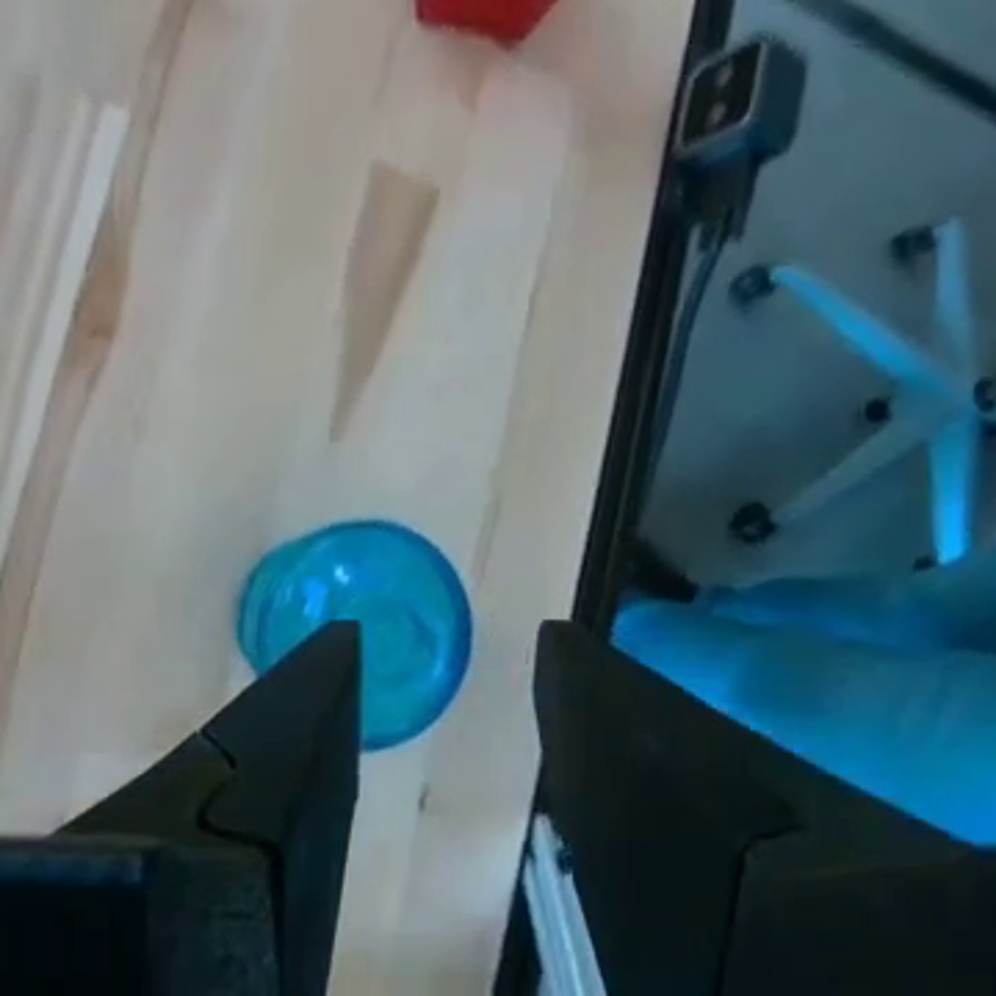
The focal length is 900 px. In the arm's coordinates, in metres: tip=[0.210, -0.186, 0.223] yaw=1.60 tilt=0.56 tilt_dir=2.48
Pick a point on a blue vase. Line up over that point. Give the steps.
Blue vase: at (358, 571)
Spot straight below the gripper: (173, 602)
Error right in the picture ≈ 0.042 m
Error up in the picture ≈ 0.011 m
Picture right, in the arm's axes = (cos(yaw), sin(yaw)) = (cos(1.60), sin(1.60)) = (-0.029, 1.000)
Picture up, in the arm's axes = (-sin(yaw), cos(yaw)) = (-1.000, -0.029)
Move = error right · picture right + error up · picture up = 0.042 · (-0.029, 1.000) + 0.011 · (-1.000, -0.029) = (-0.012, 0.042) m
Target = tip + move = (0.210, -0.186) + (-0.012, 0.042) = (0.198, -0.144) m
Length of the move = √((-0.012)² + 0.042²) = 0.044 m
Lined up before the move (within 0.02 m)? 0.044 ≥ 0.02, so no
